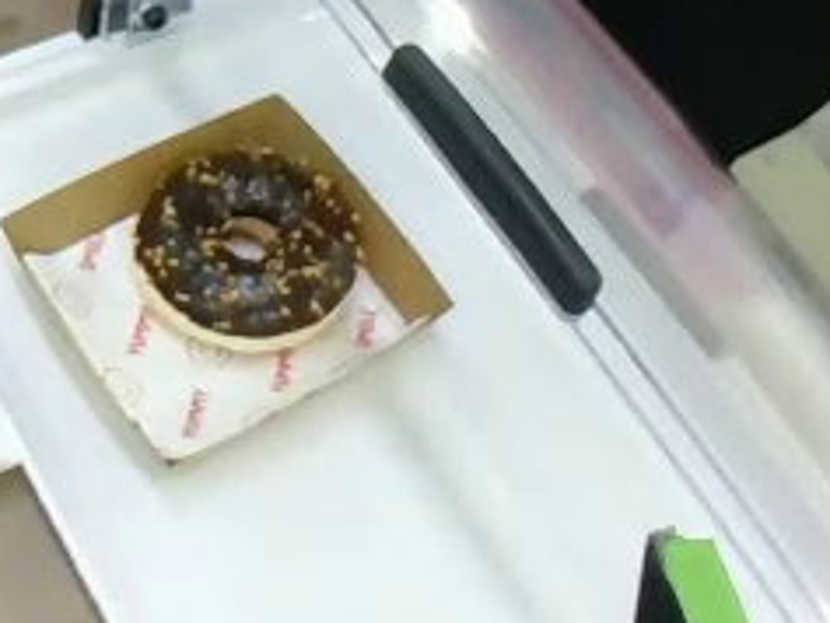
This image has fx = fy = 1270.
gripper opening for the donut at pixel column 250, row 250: 0.091 metres.
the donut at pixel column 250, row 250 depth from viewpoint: 0.522 metres.
